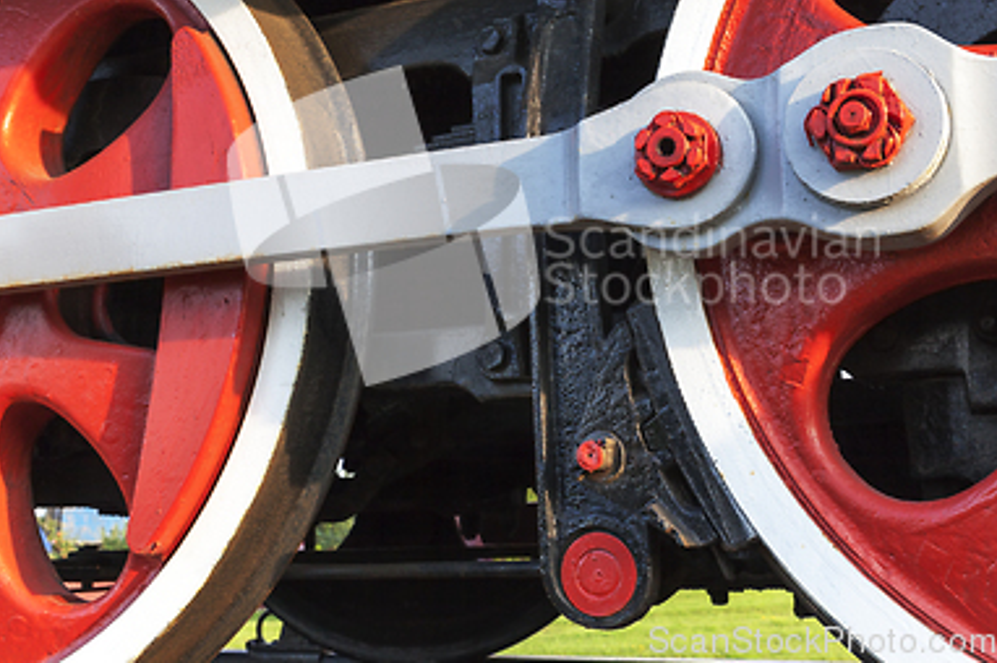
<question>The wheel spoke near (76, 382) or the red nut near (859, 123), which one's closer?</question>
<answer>The red nut</answer>
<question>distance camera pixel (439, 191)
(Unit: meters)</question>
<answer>2.06 m</answer>
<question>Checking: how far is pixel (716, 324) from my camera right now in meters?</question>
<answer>1.99 m</answer>
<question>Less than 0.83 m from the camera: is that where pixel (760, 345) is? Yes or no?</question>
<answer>No</answer>
